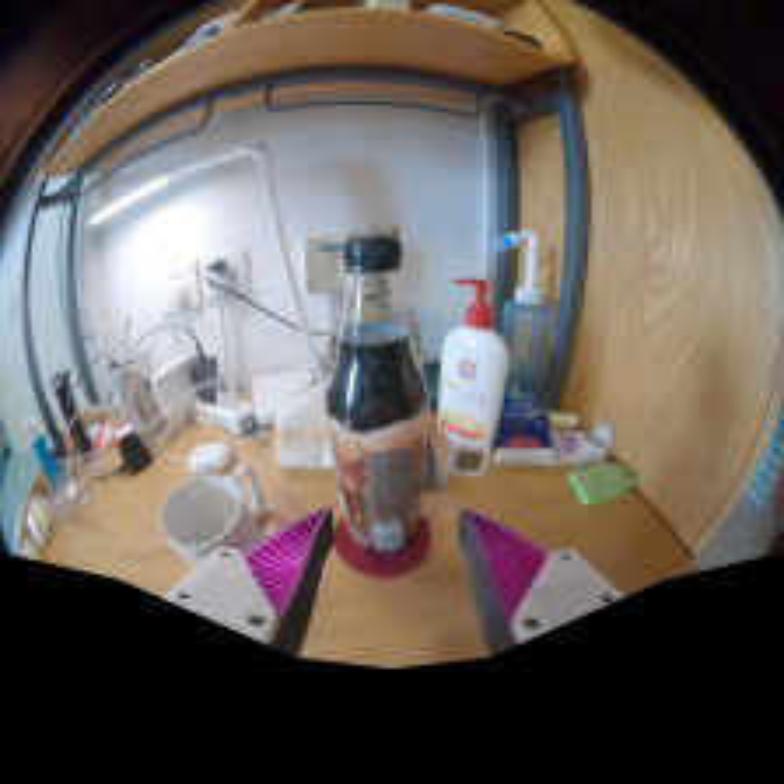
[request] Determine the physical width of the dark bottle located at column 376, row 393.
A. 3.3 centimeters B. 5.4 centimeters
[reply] B. 5.4 centimeters
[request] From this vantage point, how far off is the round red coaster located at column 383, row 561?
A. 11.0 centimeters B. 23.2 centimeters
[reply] B. 23.2 centimeters
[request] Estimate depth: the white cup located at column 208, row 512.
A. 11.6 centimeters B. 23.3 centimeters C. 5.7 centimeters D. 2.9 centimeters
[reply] B. 23.3 centimeters
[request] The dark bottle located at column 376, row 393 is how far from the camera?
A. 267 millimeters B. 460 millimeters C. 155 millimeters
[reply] C. 155 millimeters
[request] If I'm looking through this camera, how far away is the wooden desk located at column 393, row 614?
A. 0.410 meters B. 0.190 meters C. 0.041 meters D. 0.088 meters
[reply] B. 0.190 meters
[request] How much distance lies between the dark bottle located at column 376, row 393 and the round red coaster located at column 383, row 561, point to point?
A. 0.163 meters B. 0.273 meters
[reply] A. 0.163 meters
